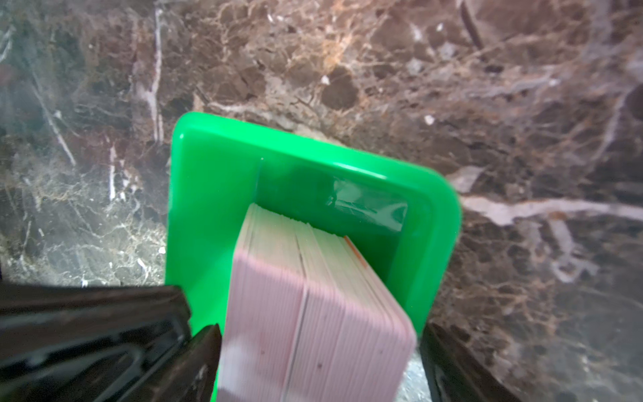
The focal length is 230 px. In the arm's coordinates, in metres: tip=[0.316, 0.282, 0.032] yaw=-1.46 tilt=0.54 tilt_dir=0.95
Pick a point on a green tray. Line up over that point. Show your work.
Green tray: at (378, 200)
Where the gripper would land: (335, 311)
Gap right in the picture: about 0.019 m
Gap up in the picture: about 0.053 m
Picture right, in the arm's axes = (cos(yaw), sin(yaw)) = (cos(-1.46), sin(-1.46)) = (0.111, -0.994)
Picture up, in the arm's axes = (-sin(yaw), cos(yaw)) = (0.994, 0.111)
Move = gap right * picture right + gap up * picture up = 0.019 * (0.111, -0.994) + 0.053 * (0.994, 0.111) = (0.055, -0.013) m
Goal = tip + move = (0.316, 0.282) + (0.055, -0.013) = (0.371, 0.269) m
Length of the move = sqrt(0.055^2 + (-0.013)^2) = 0.057 m
Already lined up (within 0.02 m)? 0.057 >= 0.02, so no
